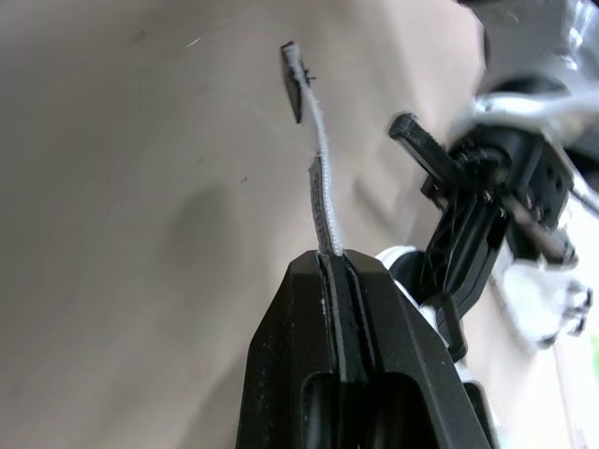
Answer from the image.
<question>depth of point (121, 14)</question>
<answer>11.4cm from the camera.</answer>
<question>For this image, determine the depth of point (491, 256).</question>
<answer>I'd estimate 17.3cm.</answer>
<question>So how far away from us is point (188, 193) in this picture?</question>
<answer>The depth is 12.0cm.</answer>
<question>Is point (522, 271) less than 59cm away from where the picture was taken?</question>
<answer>yes</answer>
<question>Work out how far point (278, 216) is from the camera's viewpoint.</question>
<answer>Roughly 15.0cm from the viewpoint.</answer>
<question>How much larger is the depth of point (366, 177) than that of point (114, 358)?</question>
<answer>The gap is 11.6cm.</answer>
